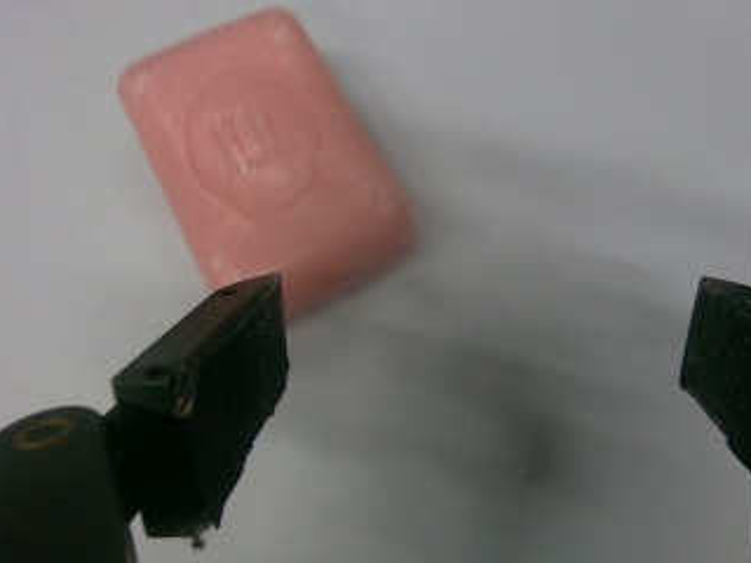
Question: What would you say the width of the soap bar is? Roughly is fine. Don't use digits.
Answer: Five centimetres

Question: Could you tell me how long the soap bar is in the real world? Roughly is fine. Don't use digits.
Answer: Eight centimetres

Question: Please report the distance between the lens and the soap bar. Roughly is fine. Don't use digits.
Answer: Twelve centimetres

